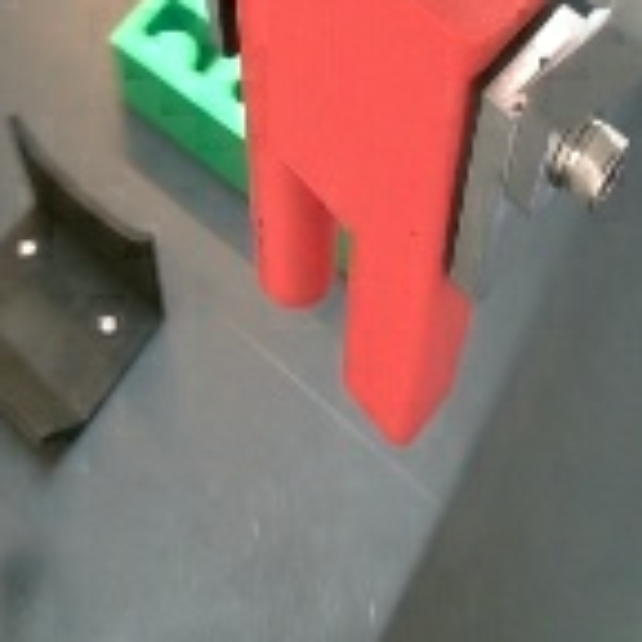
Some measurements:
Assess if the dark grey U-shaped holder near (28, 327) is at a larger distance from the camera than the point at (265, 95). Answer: yes
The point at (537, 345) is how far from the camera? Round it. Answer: 48cm
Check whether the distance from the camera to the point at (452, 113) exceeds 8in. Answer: no
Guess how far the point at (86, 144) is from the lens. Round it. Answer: 53cm
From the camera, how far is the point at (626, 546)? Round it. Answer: 34cm
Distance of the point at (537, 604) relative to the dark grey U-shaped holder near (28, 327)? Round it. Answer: 34cm
